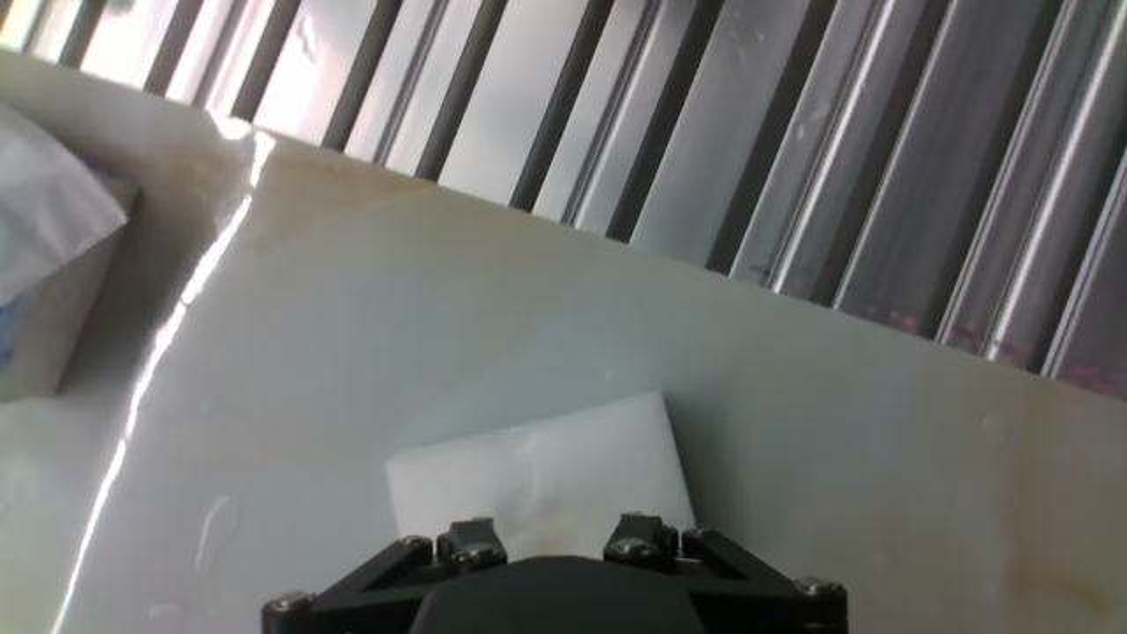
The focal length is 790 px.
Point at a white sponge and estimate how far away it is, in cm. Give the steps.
Pixel: (581, 467)
Edges: (398, 529), (679, 462)
Size in pixels = sqrt((679 - 398)^2 + (529 - 462)^2) = 289 px
Real size: about 10.1 cm
Distance from the camera = focal length * real size / size in pixels = 790 * 10.1 / 289 = 27.6 cm
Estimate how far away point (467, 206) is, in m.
0.31
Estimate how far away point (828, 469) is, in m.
0.29
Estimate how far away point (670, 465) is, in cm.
27.2
